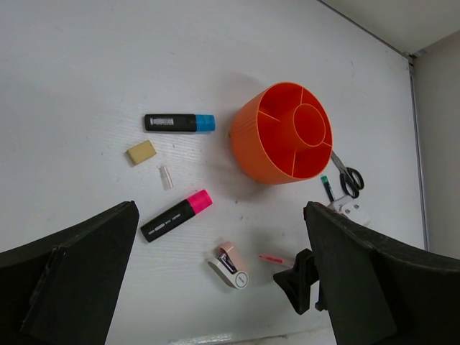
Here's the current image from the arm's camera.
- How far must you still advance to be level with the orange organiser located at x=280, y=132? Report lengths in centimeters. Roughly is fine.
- The orange organiser located at x=280, y=132 is 21 centimeters ahead.
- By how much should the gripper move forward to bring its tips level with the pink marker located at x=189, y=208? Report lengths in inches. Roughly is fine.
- 5 inches or so.
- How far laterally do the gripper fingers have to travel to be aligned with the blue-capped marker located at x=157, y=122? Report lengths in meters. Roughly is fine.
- My estimate is 0.10 meters left.
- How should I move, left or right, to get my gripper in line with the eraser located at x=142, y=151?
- Going by the photo, left.
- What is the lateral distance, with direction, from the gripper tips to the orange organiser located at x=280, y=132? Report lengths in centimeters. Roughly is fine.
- 7 centimeters right.
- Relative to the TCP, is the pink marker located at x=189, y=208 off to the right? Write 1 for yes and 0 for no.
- 0
